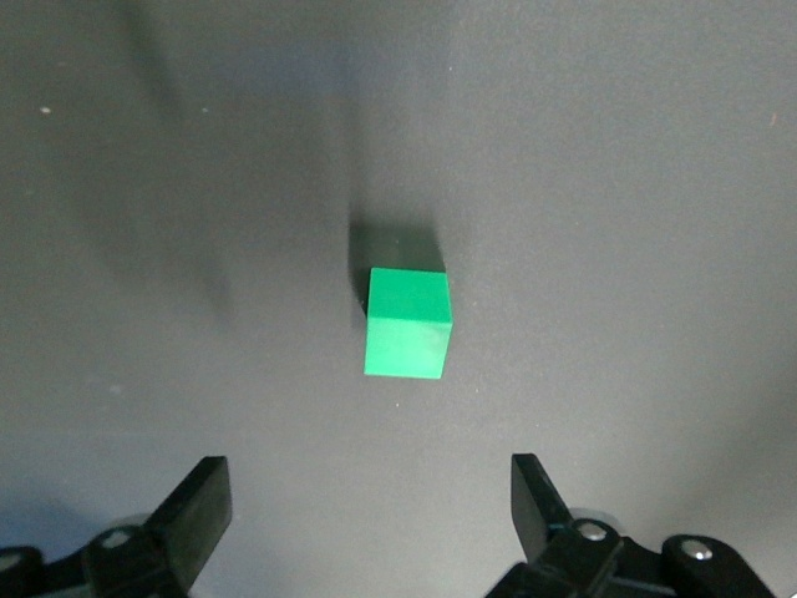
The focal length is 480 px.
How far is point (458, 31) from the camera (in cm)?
15.6
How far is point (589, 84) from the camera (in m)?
0.17
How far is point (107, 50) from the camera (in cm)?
15.9
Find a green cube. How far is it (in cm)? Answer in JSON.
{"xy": [411, 320], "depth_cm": 19.6}
